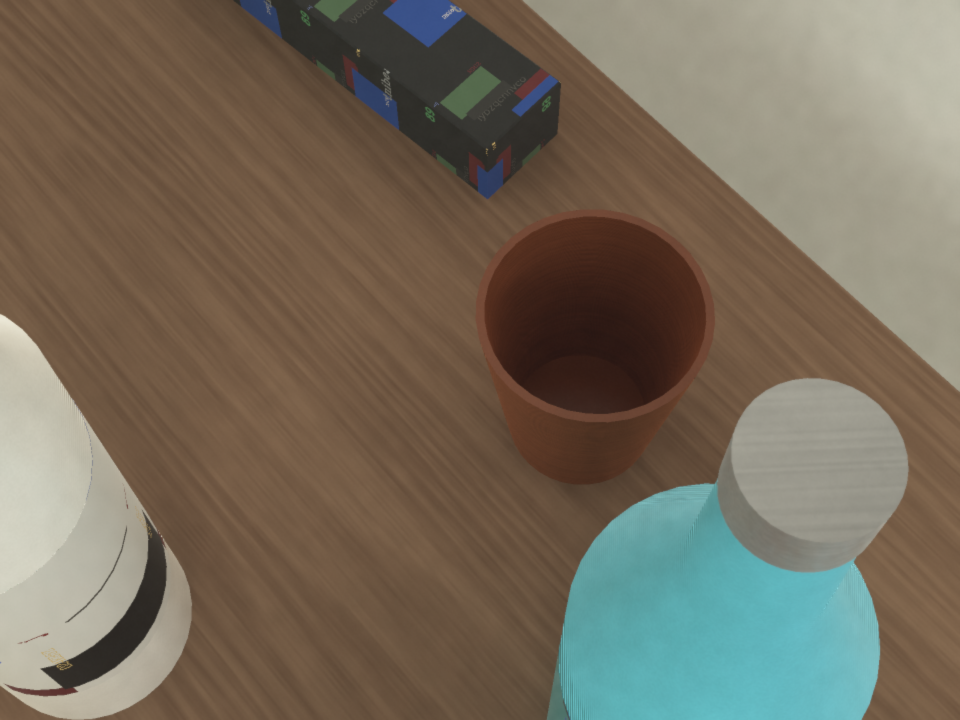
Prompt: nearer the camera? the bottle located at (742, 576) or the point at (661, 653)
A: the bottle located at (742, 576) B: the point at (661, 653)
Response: A

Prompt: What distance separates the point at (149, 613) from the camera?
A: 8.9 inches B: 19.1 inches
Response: B

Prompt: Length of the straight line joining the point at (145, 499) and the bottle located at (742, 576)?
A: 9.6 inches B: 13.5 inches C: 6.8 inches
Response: B

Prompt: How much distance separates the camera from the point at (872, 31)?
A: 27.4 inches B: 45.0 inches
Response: A

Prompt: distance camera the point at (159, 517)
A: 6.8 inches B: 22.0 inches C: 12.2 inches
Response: B

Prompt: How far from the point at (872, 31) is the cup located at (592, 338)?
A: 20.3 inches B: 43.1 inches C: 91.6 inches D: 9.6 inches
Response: D

